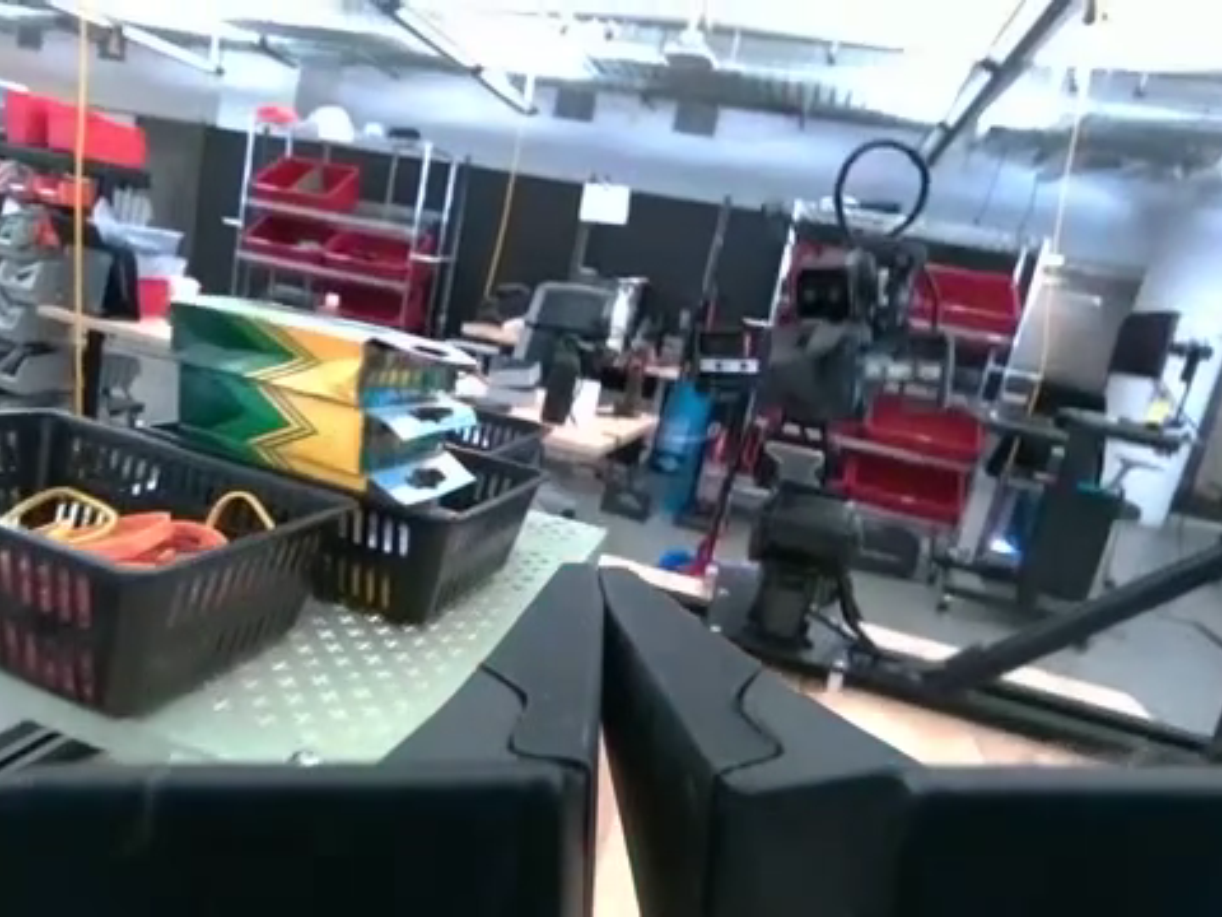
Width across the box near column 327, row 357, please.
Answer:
3.4cm
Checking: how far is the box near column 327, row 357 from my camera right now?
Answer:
32.8cm
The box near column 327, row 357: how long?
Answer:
12.4cm
